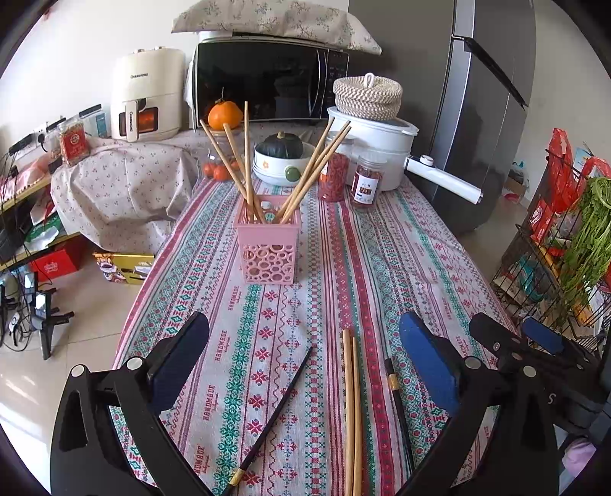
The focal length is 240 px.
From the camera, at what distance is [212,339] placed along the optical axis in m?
0.25

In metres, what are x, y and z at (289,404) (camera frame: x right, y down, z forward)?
(-0.016, 0.160, 0.204)

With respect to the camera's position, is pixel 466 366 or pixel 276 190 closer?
pixel 466 366

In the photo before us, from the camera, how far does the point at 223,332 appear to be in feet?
0.87

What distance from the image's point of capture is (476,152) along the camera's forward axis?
63.4cm

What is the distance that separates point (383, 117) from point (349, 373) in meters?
0.51

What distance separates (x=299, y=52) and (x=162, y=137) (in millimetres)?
477

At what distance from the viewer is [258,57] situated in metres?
0.47

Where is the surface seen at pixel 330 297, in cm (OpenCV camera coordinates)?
(3.5, 6.7, 32.4)

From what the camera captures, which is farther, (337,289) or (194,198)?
(194,198)

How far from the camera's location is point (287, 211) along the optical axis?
0.960 feet

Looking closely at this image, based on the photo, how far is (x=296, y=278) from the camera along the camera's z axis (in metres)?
0.35

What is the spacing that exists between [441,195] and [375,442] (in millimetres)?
749

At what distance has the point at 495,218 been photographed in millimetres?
1367

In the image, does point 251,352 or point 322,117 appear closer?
point 251,352

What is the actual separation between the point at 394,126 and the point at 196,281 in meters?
0.51

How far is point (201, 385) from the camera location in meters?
0.20

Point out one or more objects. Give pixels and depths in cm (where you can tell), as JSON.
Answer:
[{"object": "pink perforated holder", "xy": [267, 244], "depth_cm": 28.4}, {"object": "long handle", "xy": [447, 180], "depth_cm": 48.3}, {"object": "microwave", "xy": [267, 88], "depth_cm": 55.3}, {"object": "gold band", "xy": [393, 382]}, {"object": "dark chopstick", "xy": [275, 412], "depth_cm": 19.3}, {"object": "dark squash", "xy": [280, 146], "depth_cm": 51.1}]
